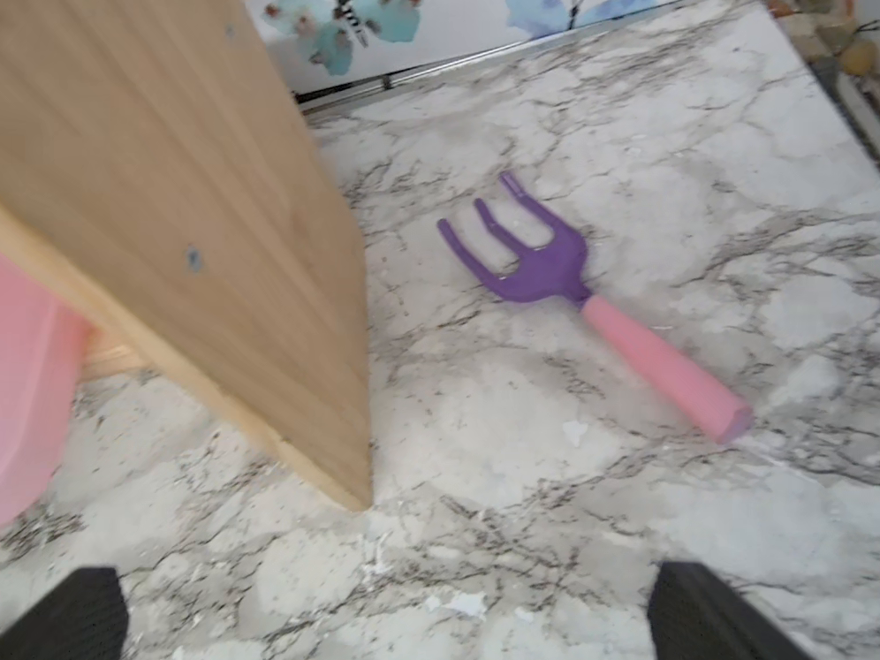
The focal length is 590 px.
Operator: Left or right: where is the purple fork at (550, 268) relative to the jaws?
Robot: right
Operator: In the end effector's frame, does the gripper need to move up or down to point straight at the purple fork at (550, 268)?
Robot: down
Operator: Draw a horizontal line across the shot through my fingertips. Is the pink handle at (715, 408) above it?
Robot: yes
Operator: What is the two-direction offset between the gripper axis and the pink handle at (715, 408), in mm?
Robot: 179 right / 113 down
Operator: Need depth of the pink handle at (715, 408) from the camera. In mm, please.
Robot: 311
